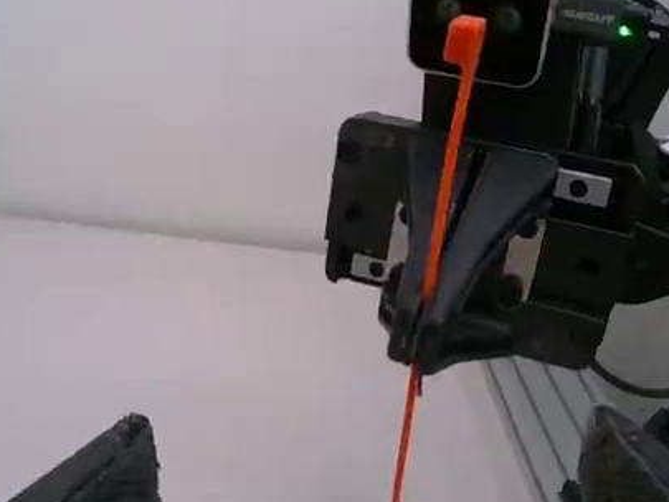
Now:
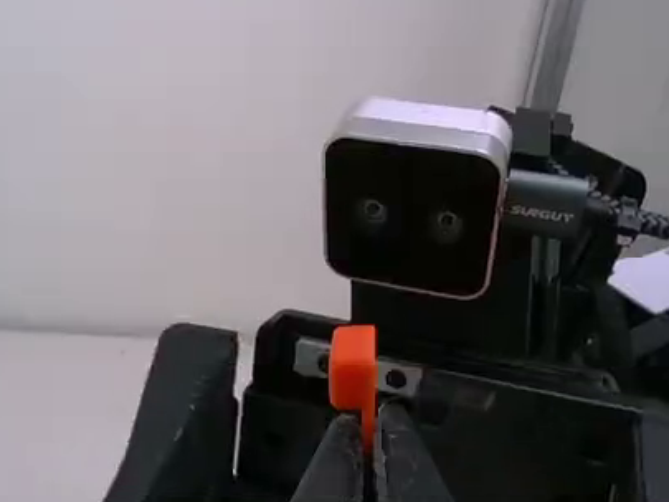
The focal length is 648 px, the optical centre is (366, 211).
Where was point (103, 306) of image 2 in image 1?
[154, 205]
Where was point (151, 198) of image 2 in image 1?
[205, 102]
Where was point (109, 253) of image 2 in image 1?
[163, 153]
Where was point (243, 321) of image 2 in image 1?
[286, 229]
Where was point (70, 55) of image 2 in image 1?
out of view
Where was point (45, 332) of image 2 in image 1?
[98, 226]
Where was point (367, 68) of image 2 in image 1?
out of view
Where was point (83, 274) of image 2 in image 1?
[137, 173]
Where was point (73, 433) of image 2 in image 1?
[128, 316]
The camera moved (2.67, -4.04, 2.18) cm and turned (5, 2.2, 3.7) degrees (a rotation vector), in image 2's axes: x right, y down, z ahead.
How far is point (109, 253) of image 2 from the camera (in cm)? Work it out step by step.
Match in image 1: (163, 153)
Lens distortion: small
Without the rotation = (163, 153) rotated by (-5, -2.2, -3.7) degrees = (134, 223)
Shift in y = 223 - 253 = -30 px
Pixels from centre = 223 - 211 = 12 px
Depth = (focal length · move down - pixels from centre · move ahead) / shift = (648 · (-4.04) - 12 · 2.18) / (-30) = (-2617.92 - 26.16) / (-30) = -2644.08 / (-30) = 88.1 cm
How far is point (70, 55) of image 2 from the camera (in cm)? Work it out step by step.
Match in image 1: out of view, so can't triangulate
Depth by eye ≈ 77.9 cm
